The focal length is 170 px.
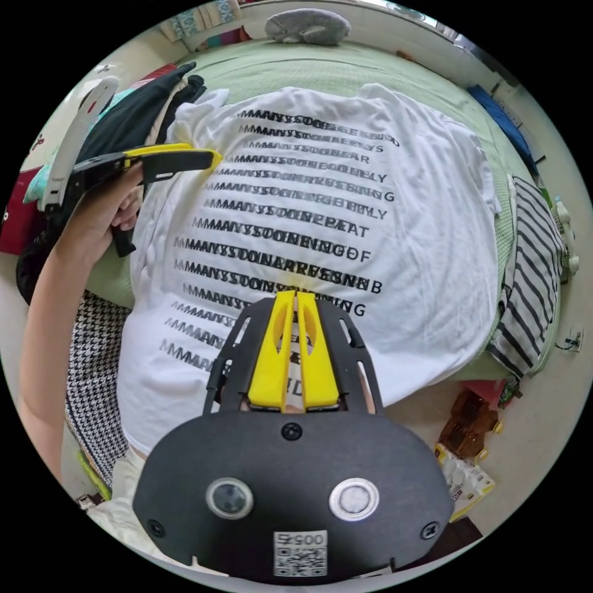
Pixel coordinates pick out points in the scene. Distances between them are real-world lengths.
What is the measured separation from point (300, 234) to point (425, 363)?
7.17 inches

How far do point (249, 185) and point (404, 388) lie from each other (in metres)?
0.259

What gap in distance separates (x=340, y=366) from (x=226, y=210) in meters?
0.171

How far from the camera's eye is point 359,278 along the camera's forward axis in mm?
145

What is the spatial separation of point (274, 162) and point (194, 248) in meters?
0.126

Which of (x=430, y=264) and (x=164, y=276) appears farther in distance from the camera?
(x=164, y=276)

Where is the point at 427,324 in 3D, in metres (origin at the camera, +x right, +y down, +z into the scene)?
(0.128, 0.023, 0.141)

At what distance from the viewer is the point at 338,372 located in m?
0.067

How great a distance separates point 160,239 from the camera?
16.2 centimetres

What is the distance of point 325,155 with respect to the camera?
144 millimetres

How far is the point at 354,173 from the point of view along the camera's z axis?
0.469 feet

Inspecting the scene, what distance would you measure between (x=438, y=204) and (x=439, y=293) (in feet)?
0.339

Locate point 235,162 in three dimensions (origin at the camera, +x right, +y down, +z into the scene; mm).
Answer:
(-71, -157, 149)

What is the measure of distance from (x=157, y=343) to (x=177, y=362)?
0.032m

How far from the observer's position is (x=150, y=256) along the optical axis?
0.543 ft

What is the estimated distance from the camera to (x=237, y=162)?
148 mm

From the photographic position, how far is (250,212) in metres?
0.148

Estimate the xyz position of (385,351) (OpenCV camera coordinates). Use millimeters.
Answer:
(84, 48, 148)

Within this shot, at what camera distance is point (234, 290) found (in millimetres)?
157
